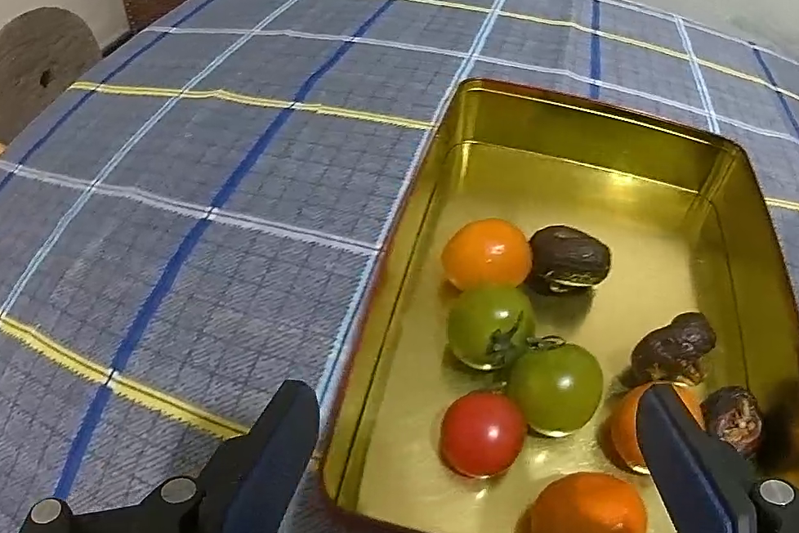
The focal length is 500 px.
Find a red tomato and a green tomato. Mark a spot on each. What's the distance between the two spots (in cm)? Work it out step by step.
Red tomato: at (484, 427), depth ≈ 16.7 cm
Green tomato: at (488, 324), depth ≈ 19.0 cm
Offset across the image ≈ 3.3 cm
Depth offset = 19.0 − 16.7 = 2.3 cm
Total distance = √(offset across the image² + depth offset²) = √(3.3² + 2.3²) = 4.0 cm
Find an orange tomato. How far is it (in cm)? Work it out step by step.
Location: (488, 250)
Opposite edges: (441, 257), (530, 250)
Size in pixels = √((530 − 441)² + (257 − 250)²) = 89 px
Actual size ≈ 4.0 cm
Depth = focal length × actual size / size in pixels = 500 × 4.0 / 89 = 22.5 cm
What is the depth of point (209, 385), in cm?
19.1
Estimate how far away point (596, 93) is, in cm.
37.6
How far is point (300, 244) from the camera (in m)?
0.247
